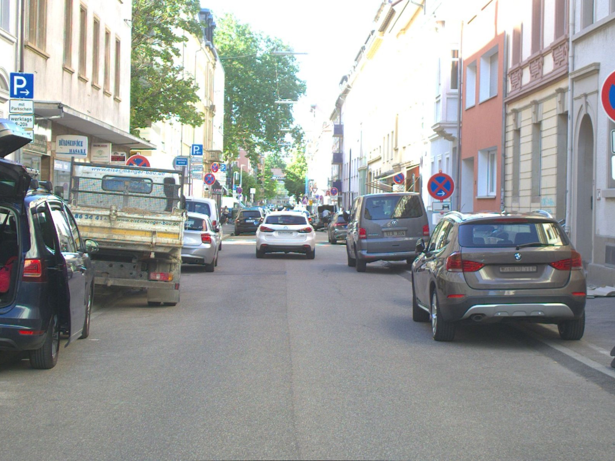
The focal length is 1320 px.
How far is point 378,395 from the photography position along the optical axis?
1102cm

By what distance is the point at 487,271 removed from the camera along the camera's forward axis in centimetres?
1499

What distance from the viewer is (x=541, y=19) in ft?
105

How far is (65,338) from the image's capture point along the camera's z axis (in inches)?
497

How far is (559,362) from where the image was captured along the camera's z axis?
14253 mm

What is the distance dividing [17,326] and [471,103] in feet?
108

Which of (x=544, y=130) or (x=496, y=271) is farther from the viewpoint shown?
(x=544, y=130)

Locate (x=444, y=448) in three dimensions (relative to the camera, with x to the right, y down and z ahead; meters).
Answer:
(0.89, 1.42, 8.64)

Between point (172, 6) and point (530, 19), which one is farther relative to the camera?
point (172, 6)

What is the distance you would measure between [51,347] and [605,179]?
16634 mm

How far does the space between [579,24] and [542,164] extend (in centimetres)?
430

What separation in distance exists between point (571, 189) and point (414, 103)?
3775 cm

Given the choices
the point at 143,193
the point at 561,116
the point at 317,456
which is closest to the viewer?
the point at 317,456

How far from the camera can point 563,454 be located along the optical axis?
8652mm

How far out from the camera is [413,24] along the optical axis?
64534mm

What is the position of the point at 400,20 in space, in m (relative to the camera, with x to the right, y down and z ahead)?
(5.23, -11.72, 73.92)

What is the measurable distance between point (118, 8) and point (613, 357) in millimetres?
32123

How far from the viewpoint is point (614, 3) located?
80.7 ft

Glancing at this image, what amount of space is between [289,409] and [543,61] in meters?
22.6

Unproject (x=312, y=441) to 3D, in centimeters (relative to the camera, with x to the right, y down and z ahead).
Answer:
(4, 138, 869)

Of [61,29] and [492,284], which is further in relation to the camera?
[61,29]

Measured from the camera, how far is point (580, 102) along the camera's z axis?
89.4ft

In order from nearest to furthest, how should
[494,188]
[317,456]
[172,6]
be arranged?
[317,456] → [494,188] → [172,6]
